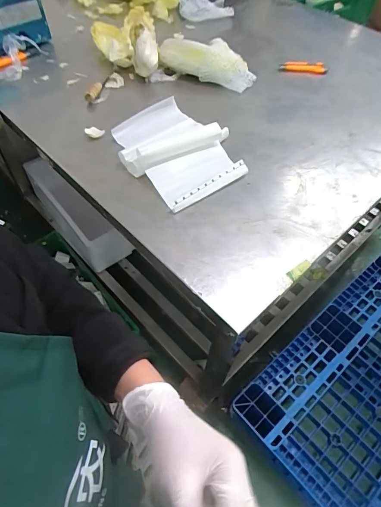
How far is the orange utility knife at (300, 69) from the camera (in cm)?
104.7
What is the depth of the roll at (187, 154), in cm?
82.7
